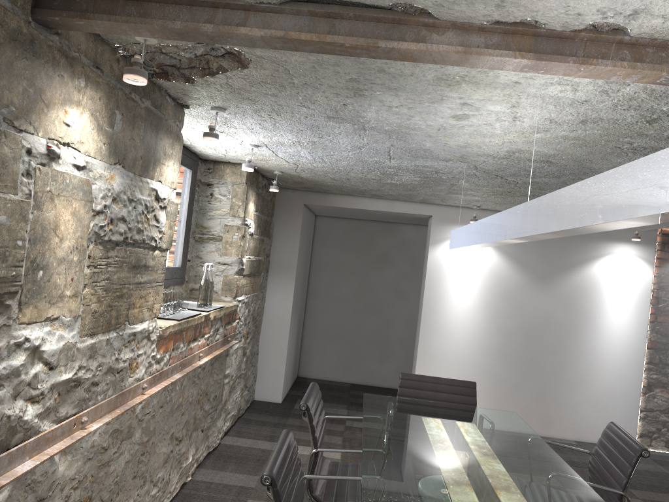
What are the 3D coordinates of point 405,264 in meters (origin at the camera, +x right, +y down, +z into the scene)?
(0.87, 0.16, 7.12)

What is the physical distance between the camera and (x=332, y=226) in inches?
283

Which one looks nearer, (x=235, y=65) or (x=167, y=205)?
(x=235, y=65)

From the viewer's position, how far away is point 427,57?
5.16ft

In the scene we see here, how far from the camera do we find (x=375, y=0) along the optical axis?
1.46m

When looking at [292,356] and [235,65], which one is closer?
[235,65]

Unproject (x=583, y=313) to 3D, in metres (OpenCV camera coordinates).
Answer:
(2.43, 0.61, 5.66)

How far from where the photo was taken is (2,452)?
1.66 meters

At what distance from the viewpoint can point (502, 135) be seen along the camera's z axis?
8.87ft

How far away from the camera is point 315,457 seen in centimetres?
257

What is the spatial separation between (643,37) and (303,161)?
2746 millimetres

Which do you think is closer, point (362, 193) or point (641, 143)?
point (641, 143)

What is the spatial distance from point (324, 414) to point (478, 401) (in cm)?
313

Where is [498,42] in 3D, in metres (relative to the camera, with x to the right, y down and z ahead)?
(0.44, -0.56, 1.55)

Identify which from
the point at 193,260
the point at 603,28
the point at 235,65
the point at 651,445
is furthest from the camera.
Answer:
the point at 651,445

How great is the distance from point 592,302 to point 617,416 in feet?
3.69

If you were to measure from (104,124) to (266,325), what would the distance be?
3.97 metres

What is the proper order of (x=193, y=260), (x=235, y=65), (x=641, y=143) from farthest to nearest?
(x=193, y=260) → (x=641, y=143) → (x=235, y=65)

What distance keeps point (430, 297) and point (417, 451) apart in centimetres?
334

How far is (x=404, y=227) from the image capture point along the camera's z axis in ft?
23.4

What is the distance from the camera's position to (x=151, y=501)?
296 centimetres

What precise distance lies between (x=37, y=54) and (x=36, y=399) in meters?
1.02

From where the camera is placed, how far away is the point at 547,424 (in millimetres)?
5654
